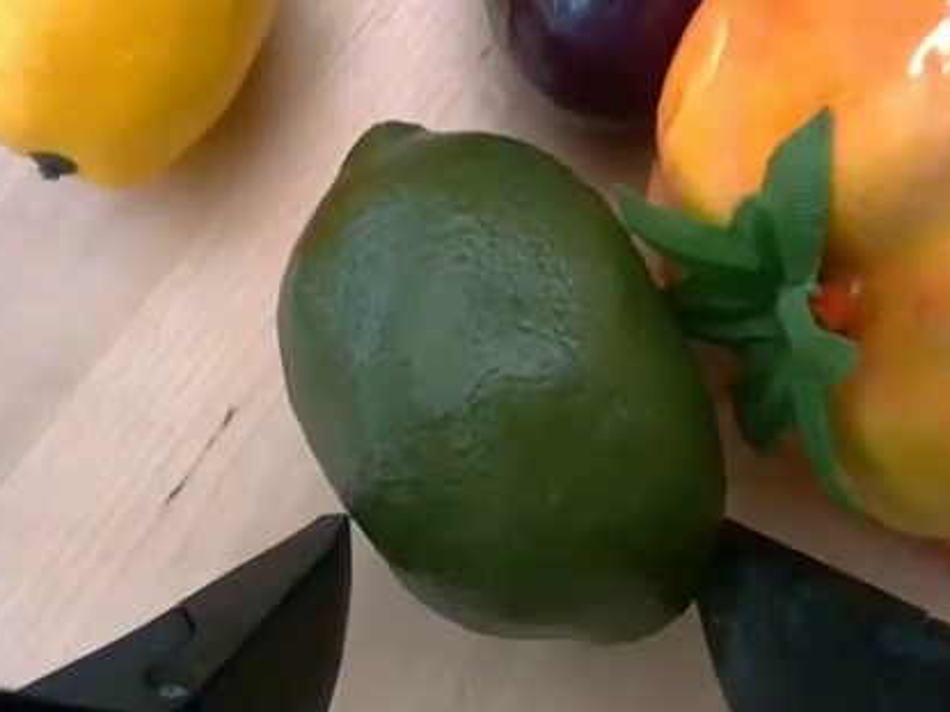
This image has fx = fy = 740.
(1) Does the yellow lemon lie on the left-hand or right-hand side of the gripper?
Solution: Left.
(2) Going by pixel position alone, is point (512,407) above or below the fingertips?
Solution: Above.
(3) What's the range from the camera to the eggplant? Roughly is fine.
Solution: Approx. 10 centimeters.
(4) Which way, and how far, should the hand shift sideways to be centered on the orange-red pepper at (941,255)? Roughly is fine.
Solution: Right 4 centimeters.
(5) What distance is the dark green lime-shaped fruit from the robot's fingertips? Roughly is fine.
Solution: Approx. 4 centimeters.
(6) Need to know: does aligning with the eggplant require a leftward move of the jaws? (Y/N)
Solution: N.
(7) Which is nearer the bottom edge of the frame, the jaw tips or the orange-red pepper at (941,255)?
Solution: The jaw tips.
